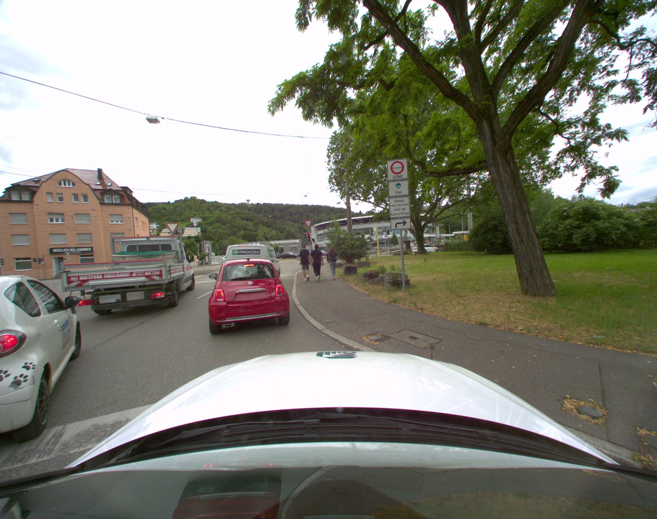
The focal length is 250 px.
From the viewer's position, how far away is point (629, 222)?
1594cm

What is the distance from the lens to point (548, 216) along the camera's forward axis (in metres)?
19.9

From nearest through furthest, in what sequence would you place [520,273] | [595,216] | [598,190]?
[520,273]
[598,190]
[595,216]

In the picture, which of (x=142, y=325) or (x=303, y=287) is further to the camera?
(x=303, y=287)

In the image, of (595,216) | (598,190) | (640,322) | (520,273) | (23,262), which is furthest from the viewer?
(23,262)

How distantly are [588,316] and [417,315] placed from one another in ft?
9.05

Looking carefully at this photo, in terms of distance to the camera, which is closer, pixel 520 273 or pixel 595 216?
pixel 520 273

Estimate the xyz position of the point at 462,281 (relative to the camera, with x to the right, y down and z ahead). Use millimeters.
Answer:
(4267, 754, 8088)

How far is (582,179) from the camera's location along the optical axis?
26.3 feet

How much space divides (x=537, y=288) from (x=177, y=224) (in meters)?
18.9

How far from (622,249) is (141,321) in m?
27.2

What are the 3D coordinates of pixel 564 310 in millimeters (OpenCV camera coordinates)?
(4351, 976, 4626)

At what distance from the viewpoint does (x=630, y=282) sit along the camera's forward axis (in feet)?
21.0

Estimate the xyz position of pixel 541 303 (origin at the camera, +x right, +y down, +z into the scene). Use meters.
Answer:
(4.27, 0.92, 5.05)

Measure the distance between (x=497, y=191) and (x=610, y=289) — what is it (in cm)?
331

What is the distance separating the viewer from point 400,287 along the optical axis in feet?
24.9

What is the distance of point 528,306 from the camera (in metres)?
5.05

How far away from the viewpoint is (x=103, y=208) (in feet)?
135

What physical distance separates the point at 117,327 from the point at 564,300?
10161 mm

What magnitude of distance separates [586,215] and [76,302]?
25221mm

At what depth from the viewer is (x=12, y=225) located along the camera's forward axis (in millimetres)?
36427

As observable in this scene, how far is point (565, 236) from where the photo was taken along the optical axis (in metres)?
17.5
